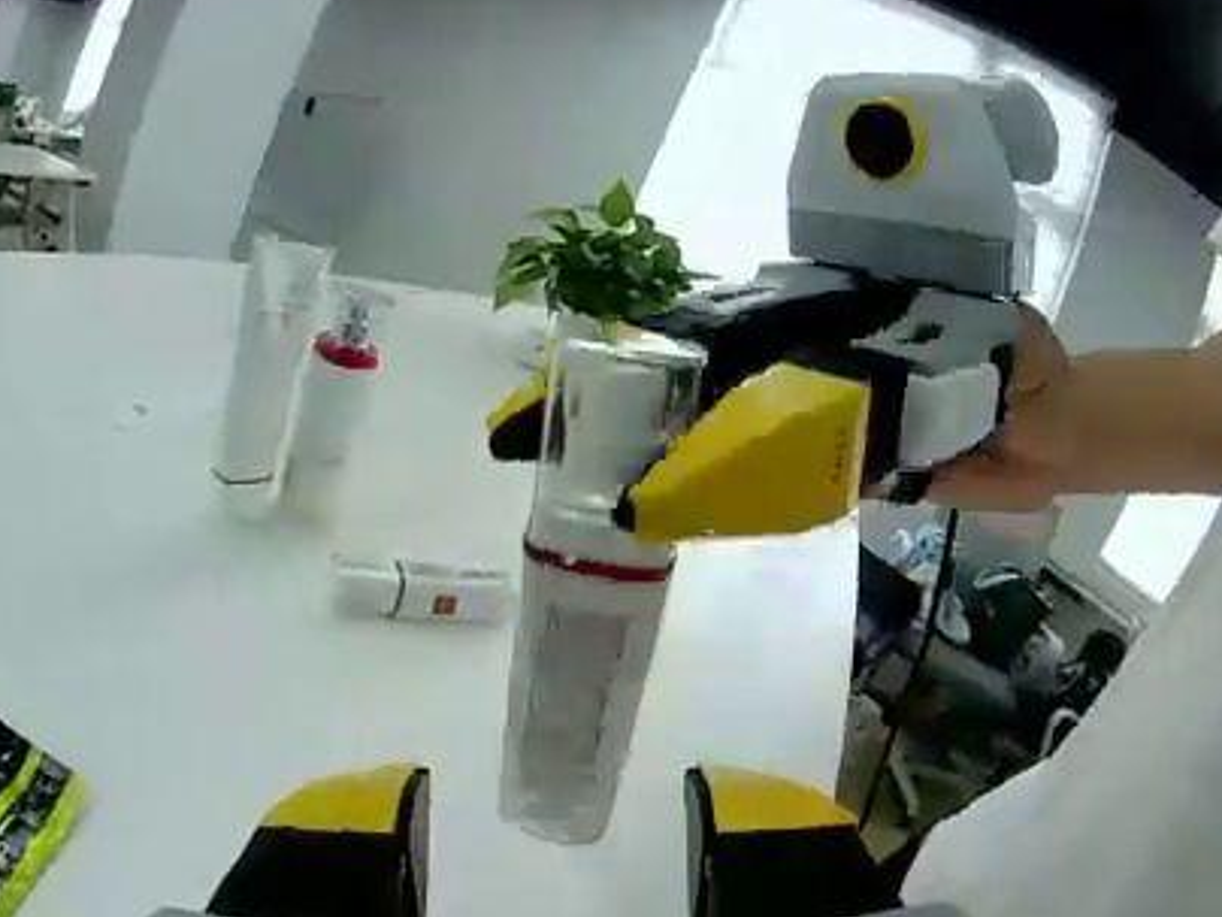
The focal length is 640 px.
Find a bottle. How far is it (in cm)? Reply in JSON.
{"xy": [624, 391], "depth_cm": 10.4}
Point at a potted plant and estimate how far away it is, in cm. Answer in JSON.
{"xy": [603, 267], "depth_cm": 106.5}
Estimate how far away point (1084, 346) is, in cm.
184.2
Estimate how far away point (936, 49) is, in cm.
185.1
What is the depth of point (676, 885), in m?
0.26
